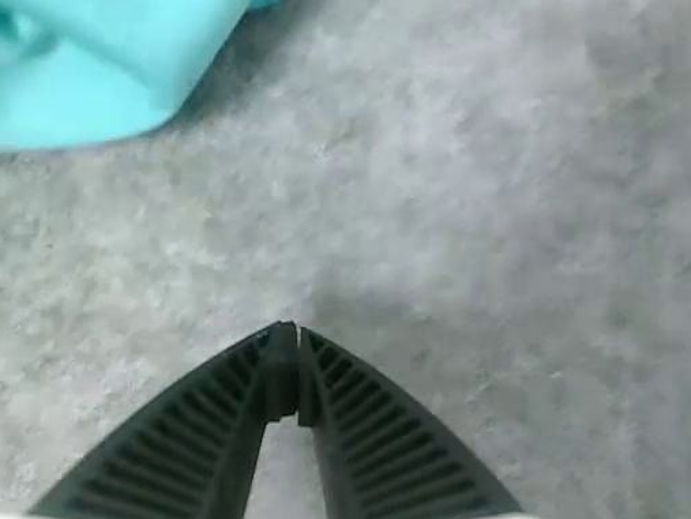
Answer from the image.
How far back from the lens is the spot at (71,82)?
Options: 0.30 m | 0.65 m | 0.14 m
0.14 m
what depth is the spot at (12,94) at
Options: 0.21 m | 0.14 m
0.14 m
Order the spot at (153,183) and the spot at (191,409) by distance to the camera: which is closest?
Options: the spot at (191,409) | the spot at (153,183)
the spot at (191,409)
